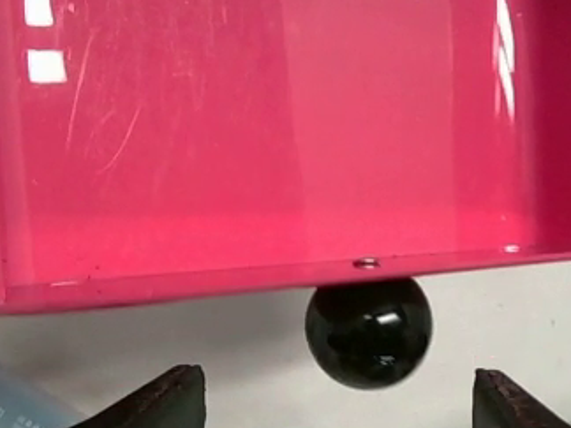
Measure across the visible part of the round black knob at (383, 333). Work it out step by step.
Real size ≈ 3.1 cm
Edge pixels: (310, 341), (431, 329)
Apparent size = √((431 - 310)² + (341 - 329)²) = 122 px
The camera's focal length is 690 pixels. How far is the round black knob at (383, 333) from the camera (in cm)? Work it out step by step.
Distance = focal length · real size / apparent size = 690 · 3.1 / 122 = 17.5 cm
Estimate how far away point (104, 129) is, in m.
0.147
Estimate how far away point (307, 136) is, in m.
0.177
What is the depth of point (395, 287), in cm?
17.4
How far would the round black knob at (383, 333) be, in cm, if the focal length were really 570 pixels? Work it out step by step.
Distance = focal length · real size / apparent size = 570 · 3.1 / 122 = 14.5 cm
